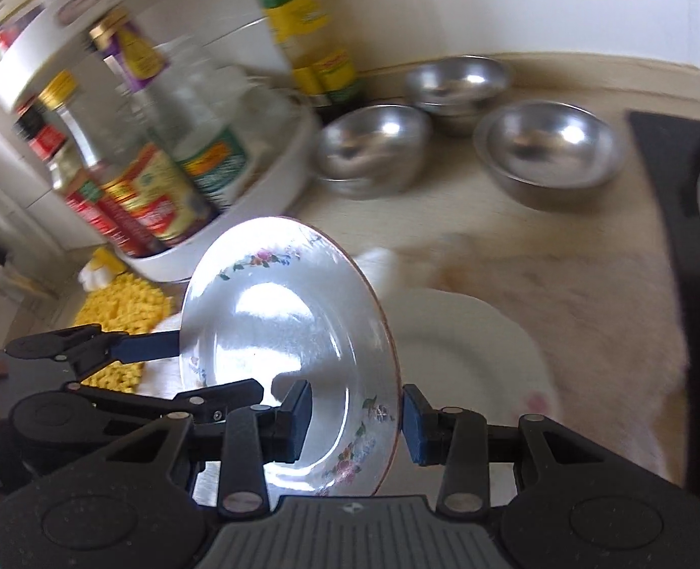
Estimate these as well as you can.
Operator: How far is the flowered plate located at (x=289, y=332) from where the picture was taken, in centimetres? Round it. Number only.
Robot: 16
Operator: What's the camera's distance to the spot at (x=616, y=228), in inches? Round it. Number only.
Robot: 9
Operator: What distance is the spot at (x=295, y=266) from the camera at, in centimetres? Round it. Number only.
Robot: 16
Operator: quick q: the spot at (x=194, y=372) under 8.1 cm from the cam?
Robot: No
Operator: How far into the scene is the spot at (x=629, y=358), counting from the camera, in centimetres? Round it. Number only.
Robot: 17
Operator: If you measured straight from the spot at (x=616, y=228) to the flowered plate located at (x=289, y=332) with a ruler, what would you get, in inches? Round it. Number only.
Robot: 9
